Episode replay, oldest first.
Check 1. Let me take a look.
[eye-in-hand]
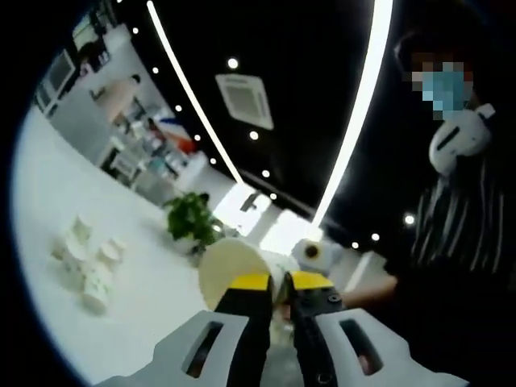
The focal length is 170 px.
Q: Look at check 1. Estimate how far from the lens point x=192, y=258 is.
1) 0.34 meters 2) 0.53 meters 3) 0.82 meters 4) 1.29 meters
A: 3) 0.82 meters
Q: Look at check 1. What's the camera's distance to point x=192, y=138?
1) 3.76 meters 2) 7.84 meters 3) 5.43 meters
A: 3) 5.43 meters
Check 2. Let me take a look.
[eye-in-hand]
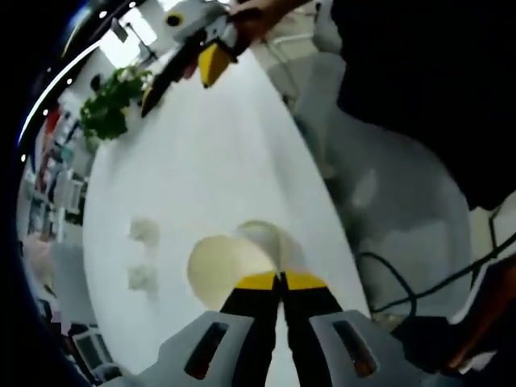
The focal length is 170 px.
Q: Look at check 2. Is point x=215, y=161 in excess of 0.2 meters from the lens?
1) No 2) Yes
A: 2) Yes
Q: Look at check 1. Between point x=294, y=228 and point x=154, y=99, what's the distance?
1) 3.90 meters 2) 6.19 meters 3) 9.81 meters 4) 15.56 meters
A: 2) 6.19 meters
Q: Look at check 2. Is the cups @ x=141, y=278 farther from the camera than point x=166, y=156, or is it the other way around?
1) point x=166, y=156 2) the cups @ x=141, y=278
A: 1) point x=166, y=156
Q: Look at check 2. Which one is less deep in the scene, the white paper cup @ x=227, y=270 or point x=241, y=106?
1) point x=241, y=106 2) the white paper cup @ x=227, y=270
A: 2) the white paper cup @ x=227, y=270
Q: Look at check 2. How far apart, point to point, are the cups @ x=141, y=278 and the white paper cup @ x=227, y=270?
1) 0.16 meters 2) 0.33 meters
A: 2) 0.33 meters
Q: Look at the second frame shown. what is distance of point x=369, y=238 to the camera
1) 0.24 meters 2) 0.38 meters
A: 1) 0.24 meters
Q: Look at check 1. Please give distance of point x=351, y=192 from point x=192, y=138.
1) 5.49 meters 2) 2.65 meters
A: 1) 5.49 meters
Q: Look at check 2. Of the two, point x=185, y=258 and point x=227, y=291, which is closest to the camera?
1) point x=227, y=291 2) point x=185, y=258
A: 1) point x=227, y=291
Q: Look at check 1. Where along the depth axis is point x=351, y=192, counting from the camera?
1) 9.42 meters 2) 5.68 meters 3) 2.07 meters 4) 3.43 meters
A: 4) 3.43 meters
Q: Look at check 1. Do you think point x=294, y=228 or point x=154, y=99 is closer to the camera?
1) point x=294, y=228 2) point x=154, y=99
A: 2) point x=154, y=99
